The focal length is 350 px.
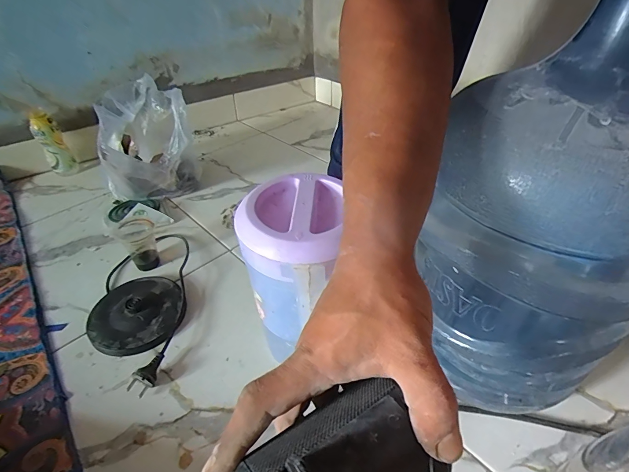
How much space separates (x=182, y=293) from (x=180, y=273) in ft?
0.170

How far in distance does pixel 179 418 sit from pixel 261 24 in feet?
3.512

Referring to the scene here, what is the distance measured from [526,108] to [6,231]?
103.0cm

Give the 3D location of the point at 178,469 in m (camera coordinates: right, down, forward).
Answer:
(-0.165, 0.283, 0.427)

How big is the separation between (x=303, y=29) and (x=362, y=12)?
1.034 m

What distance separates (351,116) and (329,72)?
1.124 metres

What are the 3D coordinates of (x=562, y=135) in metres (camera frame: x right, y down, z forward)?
(0.186, -0.075, 0.265)

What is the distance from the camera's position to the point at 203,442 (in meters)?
0.450

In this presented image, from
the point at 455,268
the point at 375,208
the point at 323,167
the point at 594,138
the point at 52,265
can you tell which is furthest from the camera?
the point at 323,167

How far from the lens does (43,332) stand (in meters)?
0.588

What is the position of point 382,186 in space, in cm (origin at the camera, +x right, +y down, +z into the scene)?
(4.2, -3.1, 22.0)

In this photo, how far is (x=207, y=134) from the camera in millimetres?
1122

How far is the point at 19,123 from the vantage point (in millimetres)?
1009

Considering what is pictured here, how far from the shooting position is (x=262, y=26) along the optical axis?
107.8cm

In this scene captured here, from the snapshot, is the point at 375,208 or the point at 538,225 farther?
the point at 538,225

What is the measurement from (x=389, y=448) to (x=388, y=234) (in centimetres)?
11.2

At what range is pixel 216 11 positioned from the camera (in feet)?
3.237

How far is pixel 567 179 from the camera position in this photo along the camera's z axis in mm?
256

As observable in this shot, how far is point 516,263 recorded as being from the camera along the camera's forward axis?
0.349 metres

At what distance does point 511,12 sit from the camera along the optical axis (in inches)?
30.63

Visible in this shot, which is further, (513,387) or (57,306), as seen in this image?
(57,306)

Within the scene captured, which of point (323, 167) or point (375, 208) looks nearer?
point (375, 208)

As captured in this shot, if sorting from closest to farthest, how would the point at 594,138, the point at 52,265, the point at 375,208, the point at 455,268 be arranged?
the point at 375,208 < the point at 594,138 < the point at 455,268 < the point at 52,265
